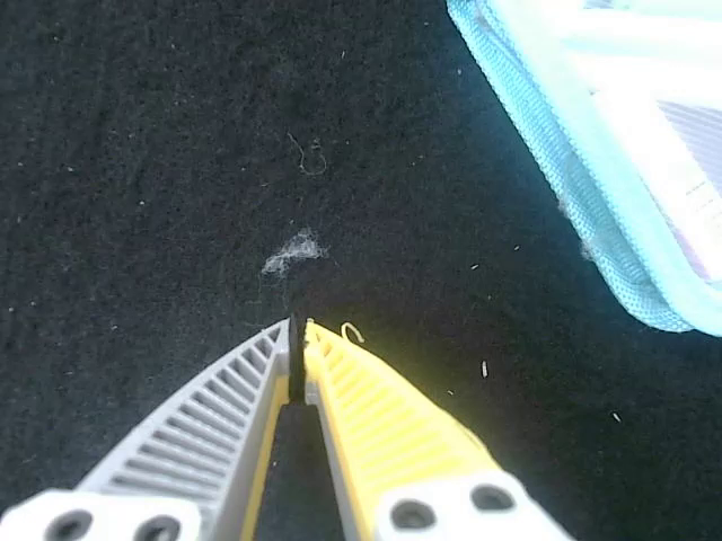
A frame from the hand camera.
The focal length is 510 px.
Query: Tell me how far into the scene the surface at (470, 139) sits, measured from the camera. Tell me briefly.
Result: It's about 19.0 cm away.
Query: Guess how far the surface at (123, 335) is from the lens. Tell me briefly.
Result: About 17.4 cm.
Query: What distance separates the surface at (124, 254) from the camera? Tell me briefly.
Result: Depth: 17.8 cm.
Query: Give the depth of the surface at (18, 64) relative to the camera. Tell me briefly.
Result: About 18.6 cm from the camera.
Query: Find the real distance, not the image one, between the surface at (18, 64) and the surface at (49, 121). Tell me briefly.
Result: Around 2.6 cm, point to point.
Query: Estimate how far from the lens the surface at (524, 318) is. Tell me briefly.
Result: I'd estimate 18.2 cm.
Query: Distance, the surface at (123, 335) to the surface at (524, 318)? Tell me briefly.
Result: Estimated: 13.8 cm.
